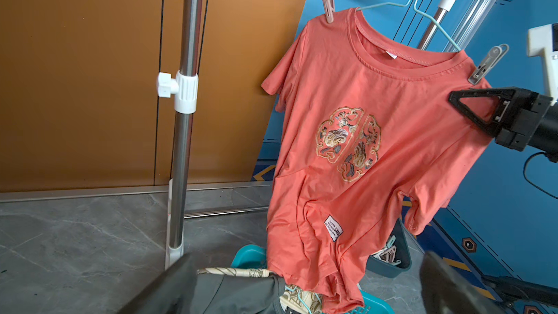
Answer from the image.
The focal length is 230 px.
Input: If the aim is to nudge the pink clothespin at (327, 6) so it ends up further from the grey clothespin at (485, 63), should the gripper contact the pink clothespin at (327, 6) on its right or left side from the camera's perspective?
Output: right
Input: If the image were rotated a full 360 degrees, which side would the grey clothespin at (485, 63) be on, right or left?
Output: right
